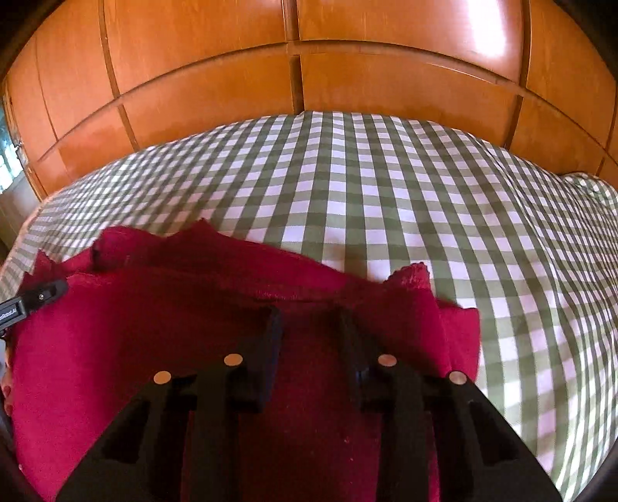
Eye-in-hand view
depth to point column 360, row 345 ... 8.5 cm
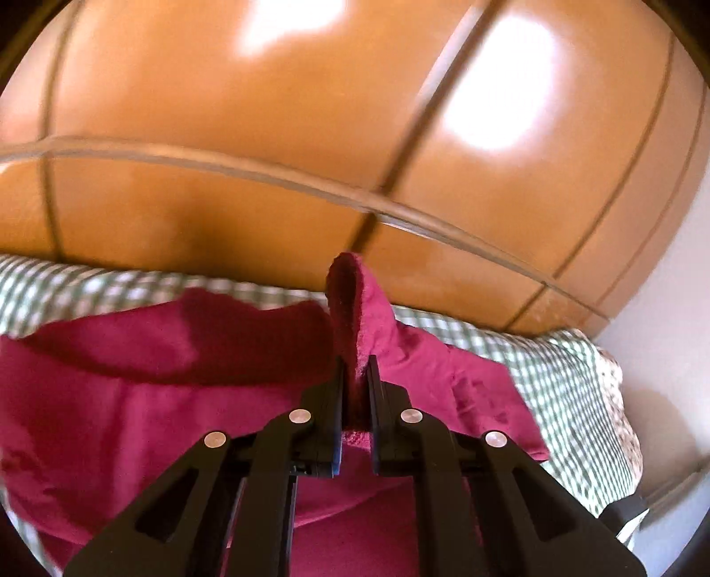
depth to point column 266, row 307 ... 26.1 cm
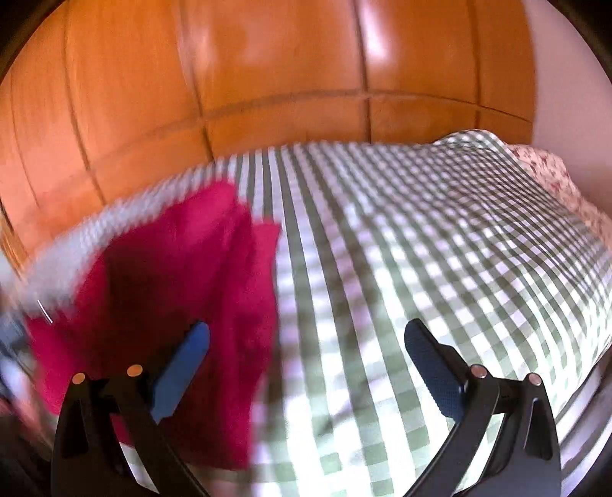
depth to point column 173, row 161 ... 50.8 cm
